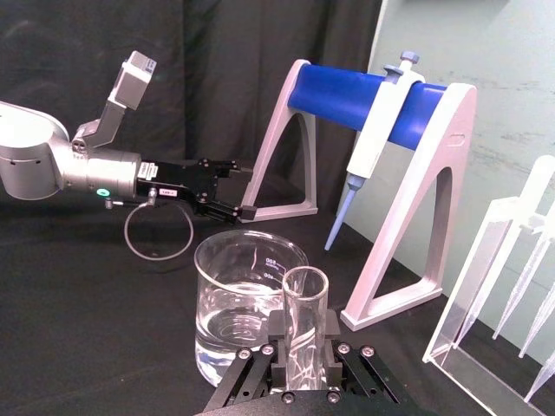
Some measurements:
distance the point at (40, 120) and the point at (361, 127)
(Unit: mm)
Measured in 3D, the distance from the point at (40, 120) to the point at (361, 127) is 373 mm.
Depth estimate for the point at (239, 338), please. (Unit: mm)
The depth of the point at (239, 338) is 260 mm.
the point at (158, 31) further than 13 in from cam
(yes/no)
yes
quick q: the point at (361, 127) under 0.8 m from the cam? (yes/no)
yes
